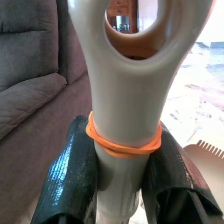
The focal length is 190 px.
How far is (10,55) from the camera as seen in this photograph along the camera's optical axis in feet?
2.55

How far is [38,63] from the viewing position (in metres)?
0.78

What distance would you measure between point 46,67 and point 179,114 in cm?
94.8

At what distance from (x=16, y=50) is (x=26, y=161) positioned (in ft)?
1.47

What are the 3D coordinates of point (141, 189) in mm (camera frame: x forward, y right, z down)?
(76, 12, 31)

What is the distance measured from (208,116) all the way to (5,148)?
3.960 ft

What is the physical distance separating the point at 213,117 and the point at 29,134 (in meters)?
1.14

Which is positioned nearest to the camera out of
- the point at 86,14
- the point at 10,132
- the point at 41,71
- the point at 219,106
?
the point at 86,14

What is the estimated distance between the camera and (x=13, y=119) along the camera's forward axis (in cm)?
61.2

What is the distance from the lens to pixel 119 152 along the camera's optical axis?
2.41 inches

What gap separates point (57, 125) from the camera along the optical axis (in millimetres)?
809

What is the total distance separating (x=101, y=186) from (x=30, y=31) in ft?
2.72

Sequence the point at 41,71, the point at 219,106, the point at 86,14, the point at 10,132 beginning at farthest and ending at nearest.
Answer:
the point at 219,106 > the point at 41,71 > the point at 10,132 > the point at 86,14

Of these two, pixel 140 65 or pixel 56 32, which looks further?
pixel 56 32

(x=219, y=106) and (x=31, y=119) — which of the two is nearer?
(x=31, y=119)

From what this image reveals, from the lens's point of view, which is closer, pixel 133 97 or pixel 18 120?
pixel 133 97

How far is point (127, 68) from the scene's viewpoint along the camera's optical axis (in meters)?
0.06

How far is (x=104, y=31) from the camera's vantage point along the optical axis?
61 mm

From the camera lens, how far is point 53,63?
2.659ft

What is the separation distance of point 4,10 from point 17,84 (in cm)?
28.7

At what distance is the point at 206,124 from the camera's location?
4.019ft

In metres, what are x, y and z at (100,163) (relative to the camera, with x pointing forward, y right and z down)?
(0.066, -0.004, 0.018)

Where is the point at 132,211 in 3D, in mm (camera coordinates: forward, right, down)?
(90, 10, 47)
